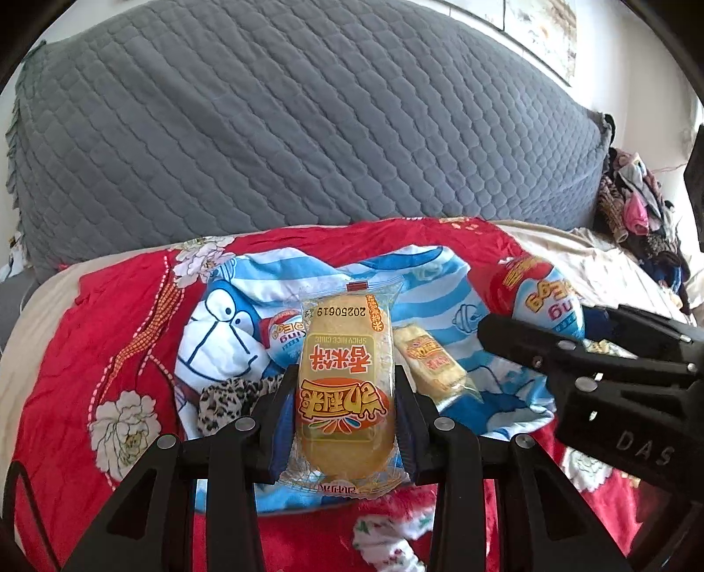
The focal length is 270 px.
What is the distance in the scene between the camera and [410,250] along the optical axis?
0.29m

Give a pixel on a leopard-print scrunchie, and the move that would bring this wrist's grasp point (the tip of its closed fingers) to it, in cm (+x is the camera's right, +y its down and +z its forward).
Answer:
(229, 401), offset (-8.4, 3.6, 4.0)

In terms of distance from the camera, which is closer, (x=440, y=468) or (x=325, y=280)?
(x=440, y=468)

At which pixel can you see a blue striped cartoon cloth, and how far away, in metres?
(229,316), 0.252 metres

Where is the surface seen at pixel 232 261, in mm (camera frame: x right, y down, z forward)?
(-118, -41, 258)

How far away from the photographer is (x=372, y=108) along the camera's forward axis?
1.399ft

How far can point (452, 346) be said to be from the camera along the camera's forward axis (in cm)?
26.8

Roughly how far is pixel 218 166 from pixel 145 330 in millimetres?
310

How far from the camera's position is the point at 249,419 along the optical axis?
79 mm

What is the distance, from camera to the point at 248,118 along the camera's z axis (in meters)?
0.37

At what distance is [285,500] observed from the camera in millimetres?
134

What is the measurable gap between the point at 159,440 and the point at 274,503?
0.359 feet

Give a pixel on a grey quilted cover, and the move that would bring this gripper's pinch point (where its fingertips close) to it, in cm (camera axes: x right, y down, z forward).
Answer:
[307,114], offset (-7.2, -37.0, 27.1)

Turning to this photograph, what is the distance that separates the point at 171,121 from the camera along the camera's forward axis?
12.50 inches

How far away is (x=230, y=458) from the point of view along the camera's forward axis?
0.199ft

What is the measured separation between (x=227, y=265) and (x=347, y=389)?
214 mm

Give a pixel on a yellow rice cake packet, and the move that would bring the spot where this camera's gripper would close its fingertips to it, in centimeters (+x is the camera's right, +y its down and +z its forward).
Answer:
(345,387), offset (-0.1, -0.3, -3.4)

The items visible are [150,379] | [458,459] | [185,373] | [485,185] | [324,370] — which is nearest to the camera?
[458,459]

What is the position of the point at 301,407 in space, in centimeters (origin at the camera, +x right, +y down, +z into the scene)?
(-1.7, 3.9, 9.4)

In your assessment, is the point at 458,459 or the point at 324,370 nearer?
the point at 458,459

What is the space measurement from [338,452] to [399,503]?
2.98 inches

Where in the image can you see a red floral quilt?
(89,335)
